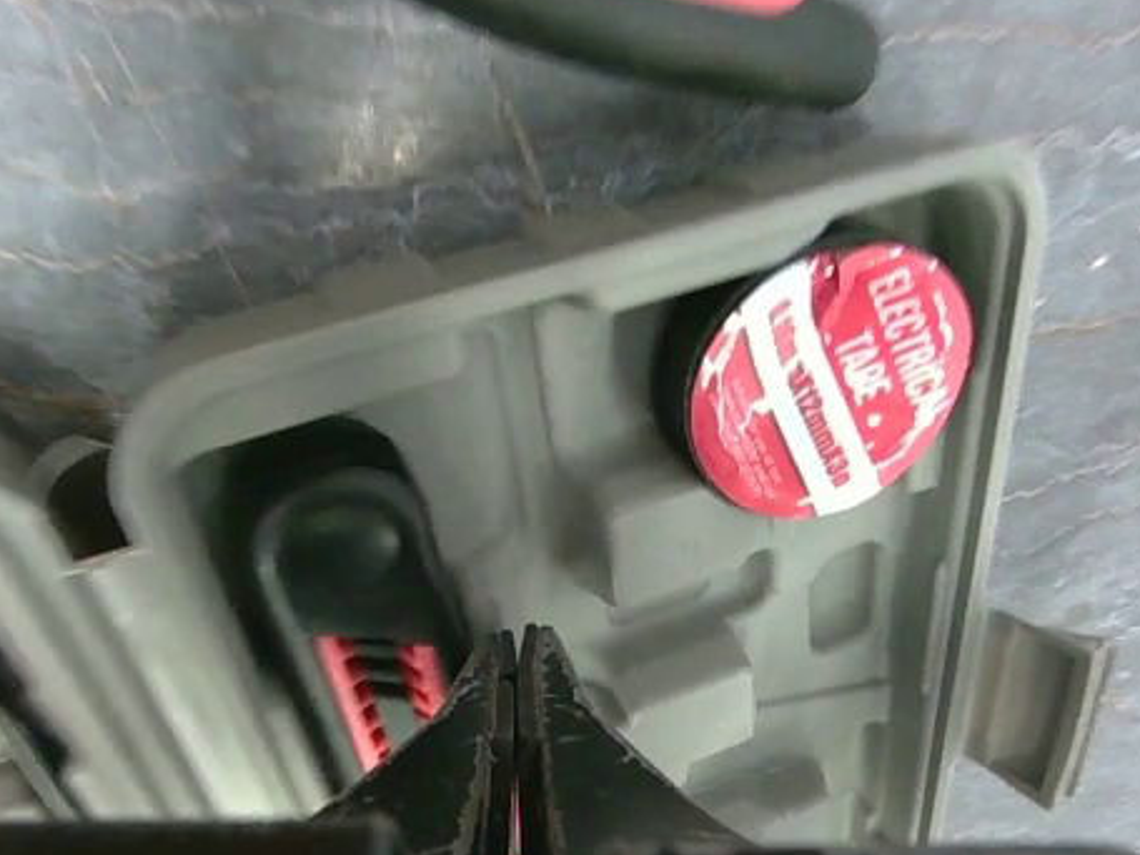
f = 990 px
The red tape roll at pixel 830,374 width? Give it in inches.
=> 1.6
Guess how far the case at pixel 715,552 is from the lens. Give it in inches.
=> 5.9
